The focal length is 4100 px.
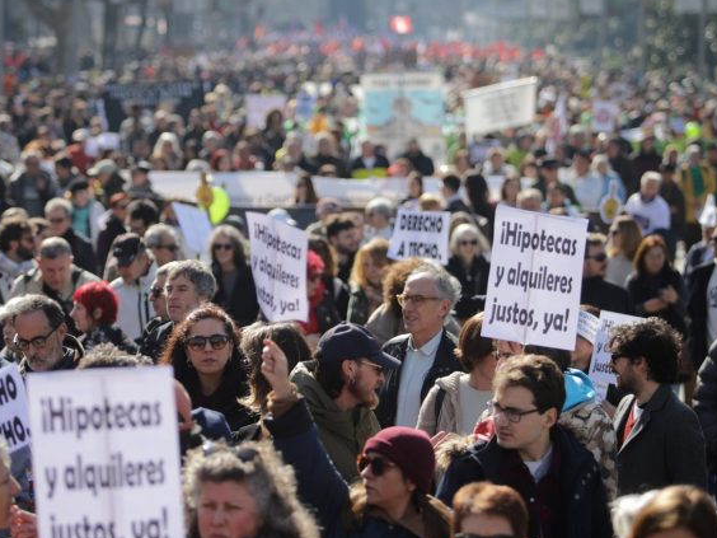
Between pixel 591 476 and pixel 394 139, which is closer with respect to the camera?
pixel 591 476

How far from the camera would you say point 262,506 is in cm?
1024

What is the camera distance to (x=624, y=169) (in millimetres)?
45139

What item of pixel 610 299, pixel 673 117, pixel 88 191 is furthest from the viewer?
pixel 673 117

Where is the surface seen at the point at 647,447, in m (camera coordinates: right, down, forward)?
(1.01, 0.62, 14.28)

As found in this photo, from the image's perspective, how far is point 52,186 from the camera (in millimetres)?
36189

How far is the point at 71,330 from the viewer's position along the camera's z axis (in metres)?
19.8

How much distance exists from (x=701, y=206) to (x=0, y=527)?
96.7 ft

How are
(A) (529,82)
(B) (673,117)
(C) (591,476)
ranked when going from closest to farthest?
(C) (591,476) < (A) (529,82) < (B) (673,117)

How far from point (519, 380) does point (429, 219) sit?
13271 mm

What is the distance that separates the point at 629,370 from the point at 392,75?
36.9m

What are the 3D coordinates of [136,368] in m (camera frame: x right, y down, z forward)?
(-0.52, 0.23, 9.66)

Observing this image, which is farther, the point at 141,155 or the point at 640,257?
the point at 141,155

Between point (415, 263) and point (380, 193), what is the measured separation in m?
18.6

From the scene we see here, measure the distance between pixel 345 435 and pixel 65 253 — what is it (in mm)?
7254

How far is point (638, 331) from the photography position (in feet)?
47.8

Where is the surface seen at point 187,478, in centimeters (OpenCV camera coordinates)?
(-44, 54, 1052)

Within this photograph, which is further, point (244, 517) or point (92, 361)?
point (92, 361)

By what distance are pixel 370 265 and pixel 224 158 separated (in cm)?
1682

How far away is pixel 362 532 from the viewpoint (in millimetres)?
11712

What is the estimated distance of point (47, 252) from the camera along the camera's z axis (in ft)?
69.7

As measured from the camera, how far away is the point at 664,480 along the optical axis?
14304 mm

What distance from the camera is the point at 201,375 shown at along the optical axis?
15.3 meters
